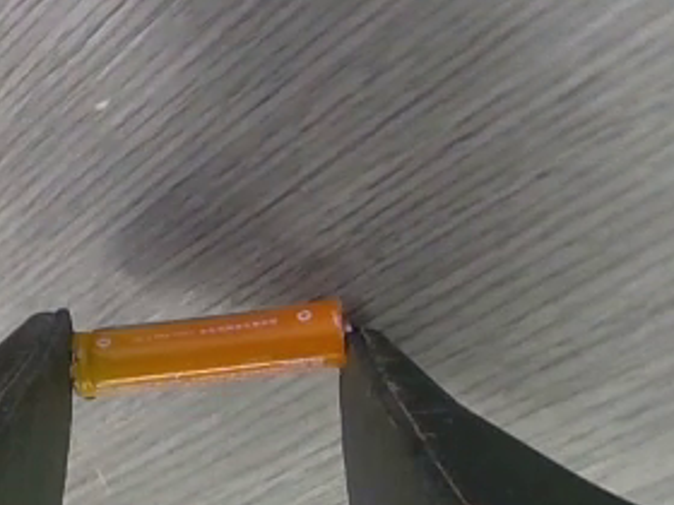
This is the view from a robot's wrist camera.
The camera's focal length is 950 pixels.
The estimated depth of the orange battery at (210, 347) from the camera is fourteen centimetres.
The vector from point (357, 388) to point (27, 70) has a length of seven centimetres.
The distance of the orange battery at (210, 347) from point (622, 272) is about six centimetres.
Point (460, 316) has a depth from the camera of fourteen centimetres.
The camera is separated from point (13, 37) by fifteen centimetres.
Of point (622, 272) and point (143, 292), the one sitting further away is point (143, 292).
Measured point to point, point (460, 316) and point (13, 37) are eight centimetres apart.
